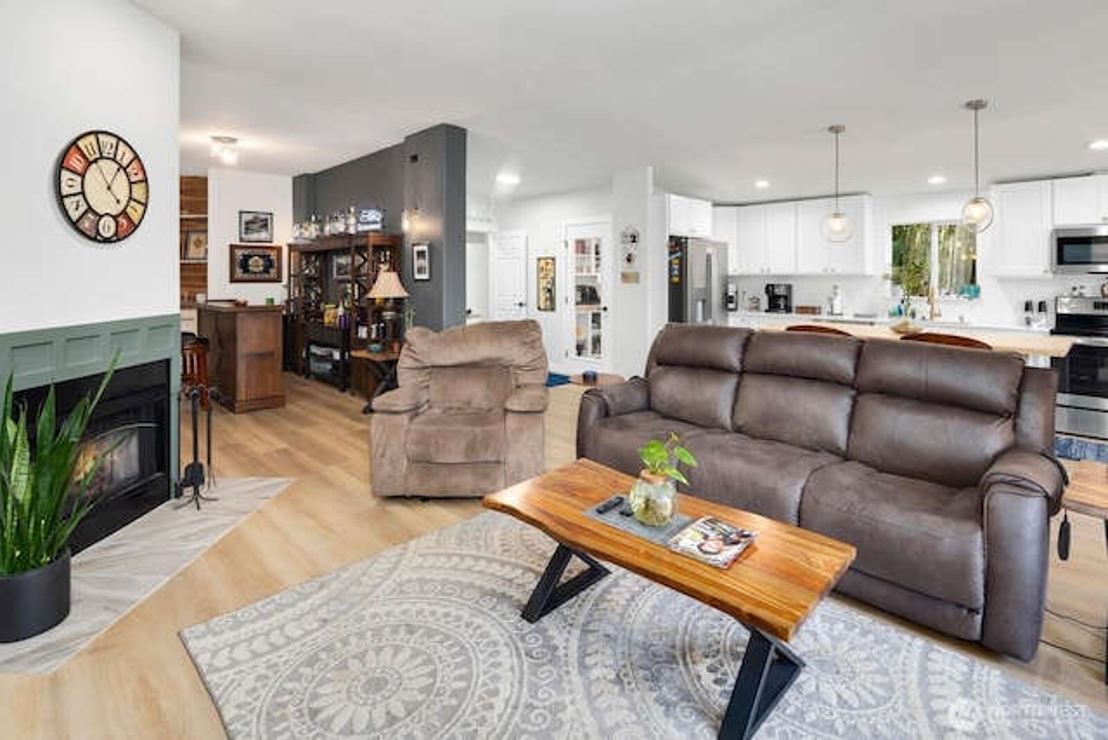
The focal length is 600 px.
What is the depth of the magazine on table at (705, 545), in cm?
183.5
